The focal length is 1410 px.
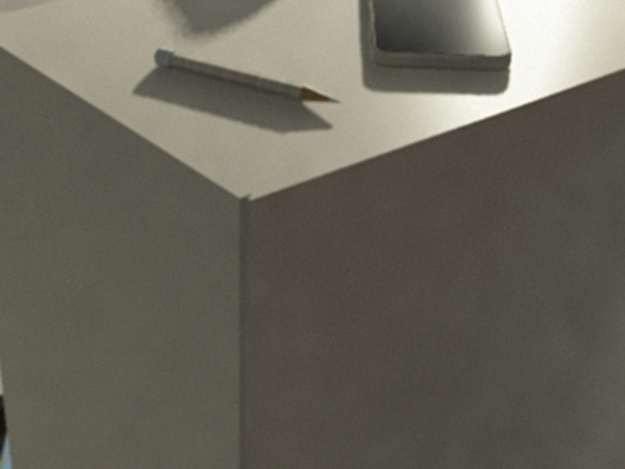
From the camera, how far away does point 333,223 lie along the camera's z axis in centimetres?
63.4

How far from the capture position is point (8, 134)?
0.751 m

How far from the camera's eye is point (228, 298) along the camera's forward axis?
2.056 feet

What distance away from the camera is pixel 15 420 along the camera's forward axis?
0.872 metres

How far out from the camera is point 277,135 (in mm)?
648

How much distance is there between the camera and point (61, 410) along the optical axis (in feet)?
2.663
